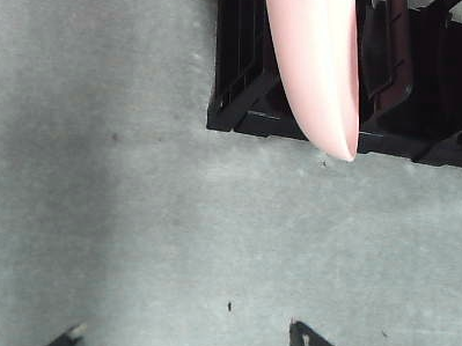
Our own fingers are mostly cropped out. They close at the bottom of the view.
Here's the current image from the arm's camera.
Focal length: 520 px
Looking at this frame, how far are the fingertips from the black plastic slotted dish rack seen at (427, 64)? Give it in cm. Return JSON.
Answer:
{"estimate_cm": 33.8}
